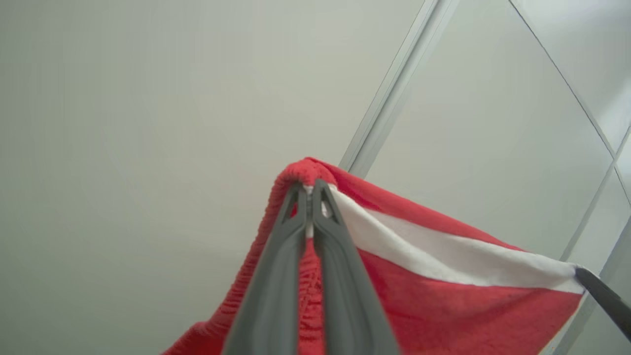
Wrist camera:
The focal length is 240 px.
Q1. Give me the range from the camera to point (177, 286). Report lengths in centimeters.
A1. 40.5

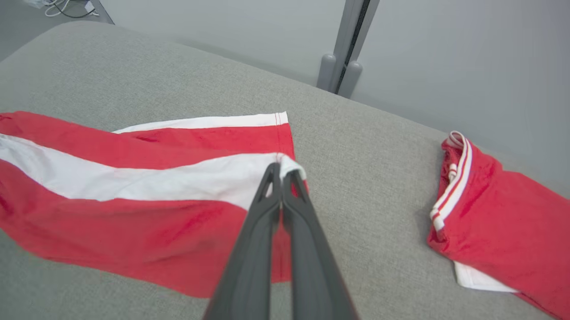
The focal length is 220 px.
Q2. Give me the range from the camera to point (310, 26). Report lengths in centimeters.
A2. 53.7

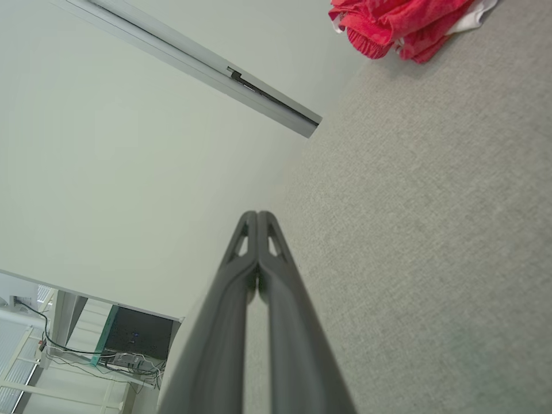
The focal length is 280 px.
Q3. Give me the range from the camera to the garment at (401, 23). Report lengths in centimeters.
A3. 21.3

